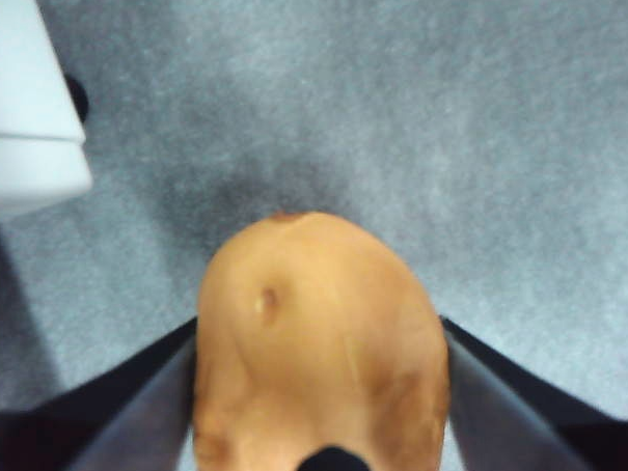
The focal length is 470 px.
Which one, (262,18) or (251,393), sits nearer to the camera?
(251,393)

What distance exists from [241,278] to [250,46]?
0.079 metres

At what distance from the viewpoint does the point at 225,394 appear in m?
0.091

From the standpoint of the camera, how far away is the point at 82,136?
4.52 inches

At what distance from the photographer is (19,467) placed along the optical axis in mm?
58

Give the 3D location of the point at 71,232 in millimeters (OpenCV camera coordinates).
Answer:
(-78, -1, 154)

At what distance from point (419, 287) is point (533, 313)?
0.063 m

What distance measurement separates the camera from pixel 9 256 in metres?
0.157

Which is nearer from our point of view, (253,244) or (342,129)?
(253,244)

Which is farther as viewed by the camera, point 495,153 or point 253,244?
point 495,153

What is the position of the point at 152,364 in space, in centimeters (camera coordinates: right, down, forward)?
(-3.3, 2.7, 9.8)

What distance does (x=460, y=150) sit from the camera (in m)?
0.140

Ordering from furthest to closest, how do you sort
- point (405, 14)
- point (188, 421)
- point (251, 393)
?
point (405, 14) > point (188, 421) > point (251, 393)

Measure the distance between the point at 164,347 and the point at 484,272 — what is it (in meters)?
0.096

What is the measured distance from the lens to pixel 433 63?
137mm

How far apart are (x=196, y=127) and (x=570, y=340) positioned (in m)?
0.134

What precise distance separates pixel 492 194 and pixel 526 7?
2.11 inches

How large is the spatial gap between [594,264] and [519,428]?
78 millimetres

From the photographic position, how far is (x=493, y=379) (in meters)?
0.095

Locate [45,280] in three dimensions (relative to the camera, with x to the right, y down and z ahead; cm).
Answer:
(-8.8, 1.5, 15.7)

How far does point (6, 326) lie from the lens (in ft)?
0.527

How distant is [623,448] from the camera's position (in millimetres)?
61

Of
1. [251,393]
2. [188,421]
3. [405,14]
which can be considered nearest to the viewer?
[251,393]
